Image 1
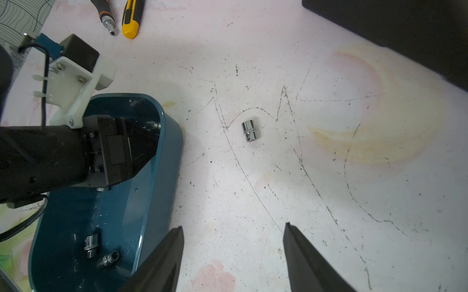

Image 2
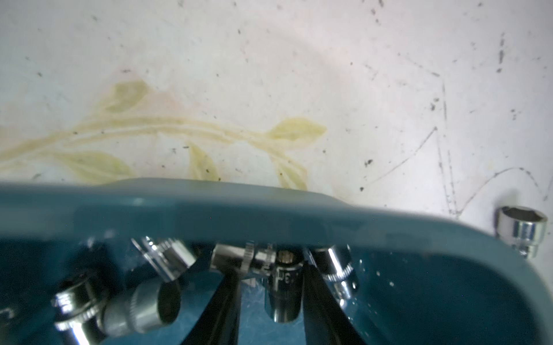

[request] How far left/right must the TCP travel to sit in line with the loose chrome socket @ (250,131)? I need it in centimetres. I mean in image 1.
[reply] 2.3 right
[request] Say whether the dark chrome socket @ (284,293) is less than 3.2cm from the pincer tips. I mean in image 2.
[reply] yes
